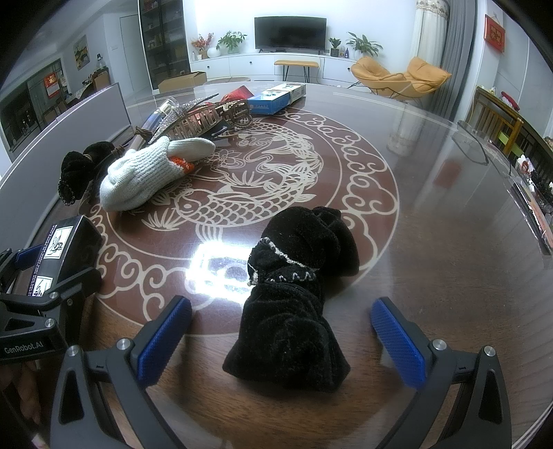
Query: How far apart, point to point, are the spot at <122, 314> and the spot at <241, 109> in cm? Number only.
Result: 25.4
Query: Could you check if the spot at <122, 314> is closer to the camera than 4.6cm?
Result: no
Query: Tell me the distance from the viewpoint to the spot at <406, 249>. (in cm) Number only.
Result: 13.7
